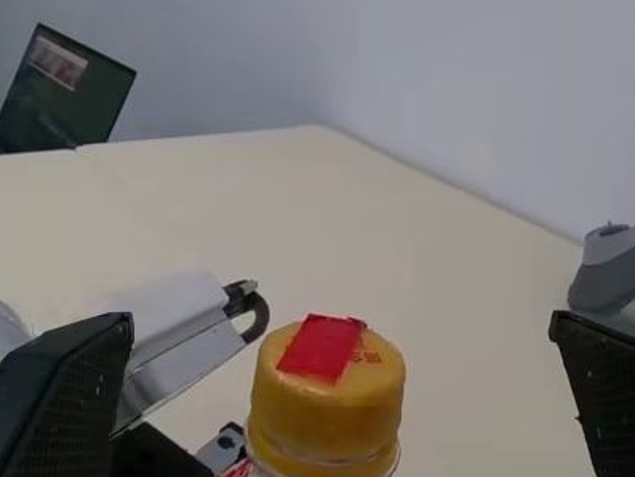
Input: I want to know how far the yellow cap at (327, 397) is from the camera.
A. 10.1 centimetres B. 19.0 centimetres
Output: A.
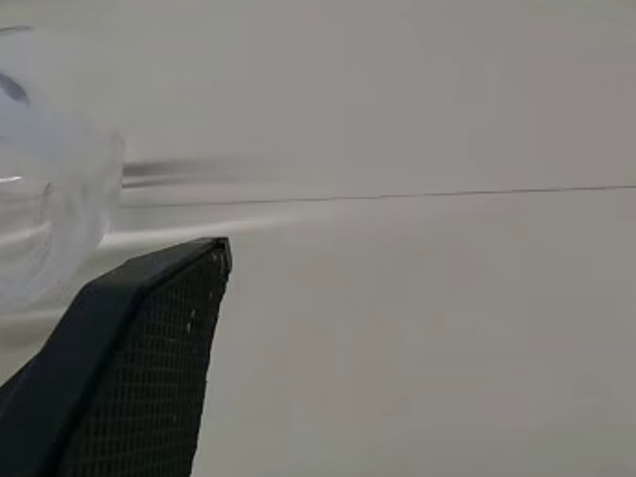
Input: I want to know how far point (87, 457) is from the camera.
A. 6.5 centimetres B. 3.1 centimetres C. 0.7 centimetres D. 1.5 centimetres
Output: A.
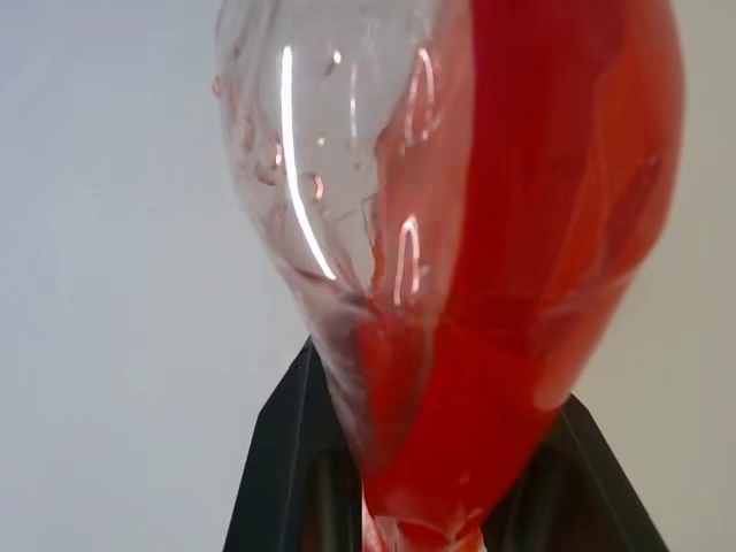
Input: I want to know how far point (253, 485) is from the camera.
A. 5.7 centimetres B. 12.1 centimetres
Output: A.
